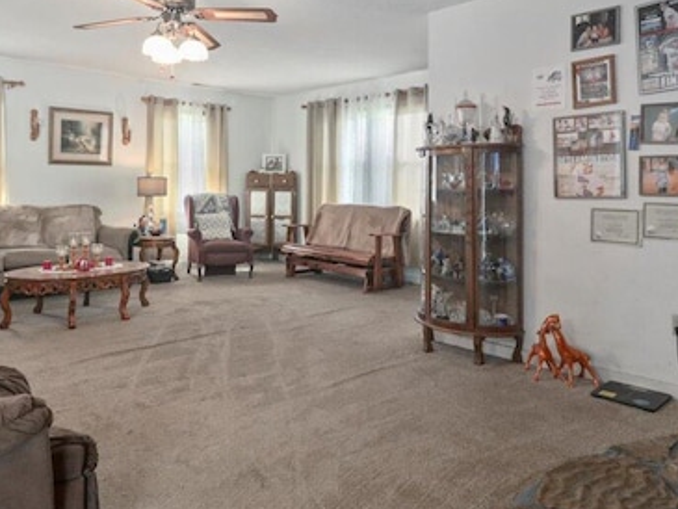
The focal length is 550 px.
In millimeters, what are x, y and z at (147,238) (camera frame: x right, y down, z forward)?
(-2267, -197, 6432)

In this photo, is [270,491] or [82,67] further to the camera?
[82,67]

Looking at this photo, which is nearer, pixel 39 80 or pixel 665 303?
pixel 665 303

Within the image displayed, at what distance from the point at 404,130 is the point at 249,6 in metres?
3.10

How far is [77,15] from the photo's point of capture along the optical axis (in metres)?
4.27

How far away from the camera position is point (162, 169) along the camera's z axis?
7.23 meters

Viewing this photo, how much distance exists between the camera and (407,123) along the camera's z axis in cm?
670

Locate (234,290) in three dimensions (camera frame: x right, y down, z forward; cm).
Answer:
(-112, 37, 593)

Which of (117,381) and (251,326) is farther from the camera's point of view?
(251,326)

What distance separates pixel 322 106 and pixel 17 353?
5.14 meters

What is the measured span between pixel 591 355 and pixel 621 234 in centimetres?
76

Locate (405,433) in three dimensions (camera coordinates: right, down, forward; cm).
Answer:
(30, 82, 268)

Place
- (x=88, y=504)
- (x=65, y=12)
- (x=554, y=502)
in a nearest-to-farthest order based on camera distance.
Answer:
(x=88, y=504) → (x=554, y=502) → (x=65, y=12)

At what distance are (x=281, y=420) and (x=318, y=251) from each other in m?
3.91

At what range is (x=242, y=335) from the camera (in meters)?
4.22

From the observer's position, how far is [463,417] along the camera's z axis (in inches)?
114

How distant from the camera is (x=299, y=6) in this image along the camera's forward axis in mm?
4066

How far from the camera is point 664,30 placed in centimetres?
308

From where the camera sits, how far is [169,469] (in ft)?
7.47

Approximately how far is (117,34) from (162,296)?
2554 millimetres

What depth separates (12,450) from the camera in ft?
4.30

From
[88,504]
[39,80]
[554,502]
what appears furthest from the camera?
[39,80]

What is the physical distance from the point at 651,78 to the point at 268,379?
2.78m
